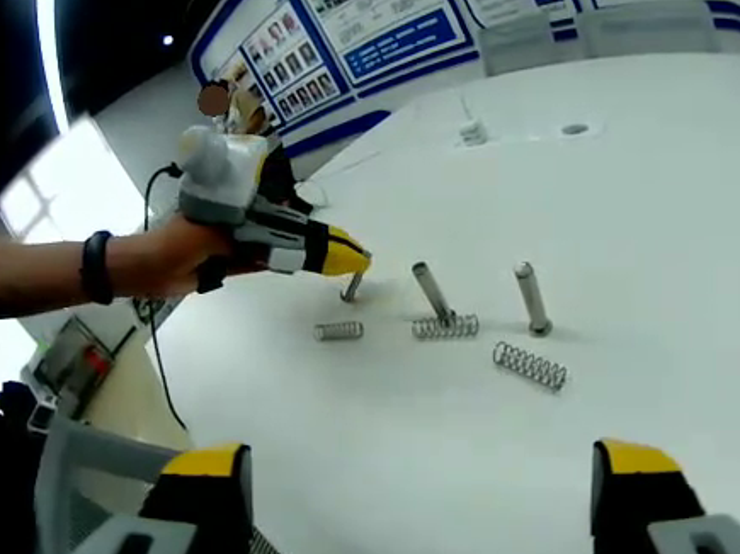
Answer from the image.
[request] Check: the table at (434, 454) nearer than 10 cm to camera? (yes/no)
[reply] no
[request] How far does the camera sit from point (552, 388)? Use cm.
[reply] around 18.7 cm
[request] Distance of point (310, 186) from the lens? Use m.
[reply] around 0.863 m
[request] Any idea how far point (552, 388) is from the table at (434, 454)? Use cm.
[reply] around 8.3 cm
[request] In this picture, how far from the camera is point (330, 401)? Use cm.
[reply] around 28.0 cm
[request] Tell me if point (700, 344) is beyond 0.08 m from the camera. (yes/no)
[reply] yes
